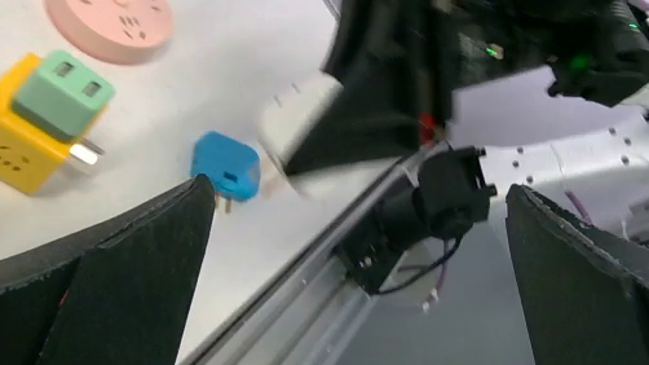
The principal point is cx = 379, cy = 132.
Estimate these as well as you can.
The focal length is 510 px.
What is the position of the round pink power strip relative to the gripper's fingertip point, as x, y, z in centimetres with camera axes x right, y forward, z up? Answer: (-22.5, 27.7, 11.0)
